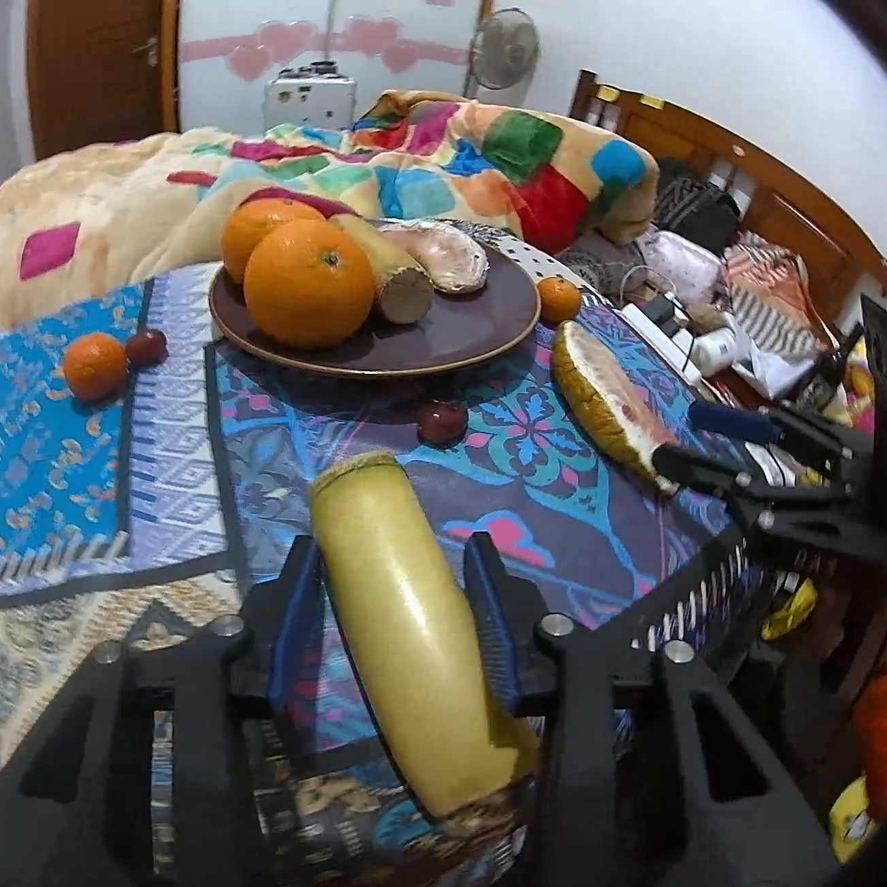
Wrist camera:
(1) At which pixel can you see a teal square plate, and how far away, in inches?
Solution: No teal square plate visible.
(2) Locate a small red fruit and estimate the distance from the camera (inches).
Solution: column 440, row 423, 6.8in
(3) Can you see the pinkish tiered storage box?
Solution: No.
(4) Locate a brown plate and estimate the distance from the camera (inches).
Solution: column 460, row 334, 8.6in
